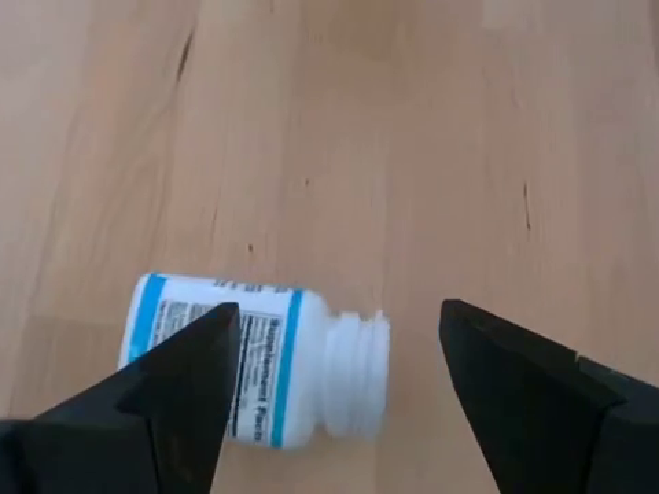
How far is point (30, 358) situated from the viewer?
0.164 meters

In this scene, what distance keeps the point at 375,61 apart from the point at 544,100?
3.34 inches

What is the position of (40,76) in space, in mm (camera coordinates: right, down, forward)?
(-127, -75, 188)

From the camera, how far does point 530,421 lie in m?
0.075

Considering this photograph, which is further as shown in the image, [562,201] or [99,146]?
[562,201]

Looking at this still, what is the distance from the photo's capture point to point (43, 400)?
16.1 centimetres

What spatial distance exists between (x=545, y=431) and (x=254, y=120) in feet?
0.549

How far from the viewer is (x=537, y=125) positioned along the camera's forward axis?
22.0 centimetres

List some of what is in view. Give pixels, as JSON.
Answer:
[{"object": "toppled white bottle", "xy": [257, 378]}]

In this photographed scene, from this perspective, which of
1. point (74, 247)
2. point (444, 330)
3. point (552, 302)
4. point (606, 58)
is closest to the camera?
point (444, 330)

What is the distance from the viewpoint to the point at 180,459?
68 millimetres

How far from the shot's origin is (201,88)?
0.198 meters

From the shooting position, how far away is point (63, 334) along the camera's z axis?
16.8 centimetres

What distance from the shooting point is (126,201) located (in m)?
0.182

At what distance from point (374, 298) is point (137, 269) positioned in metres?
0.098

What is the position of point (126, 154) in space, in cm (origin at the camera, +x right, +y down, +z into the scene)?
(-8.7, -4.0, 18.7)

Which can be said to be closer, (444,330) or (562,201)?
(444,330)

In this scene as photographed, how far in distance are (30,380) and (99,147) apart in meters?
0.097
